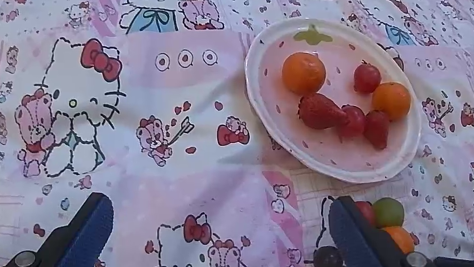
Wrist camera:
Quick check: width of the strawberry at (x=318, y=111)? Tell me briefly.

About 0.038 m across.

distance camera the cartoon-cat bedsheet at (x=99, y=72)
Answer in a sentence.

That's 0.246 m.

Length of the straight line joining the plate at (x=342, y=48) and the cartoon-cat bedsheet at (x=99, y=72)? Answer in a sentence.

It comes to 0.269 m.

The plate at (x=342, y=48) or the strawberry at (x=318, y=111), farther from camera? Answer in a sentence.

The plate is more distant.

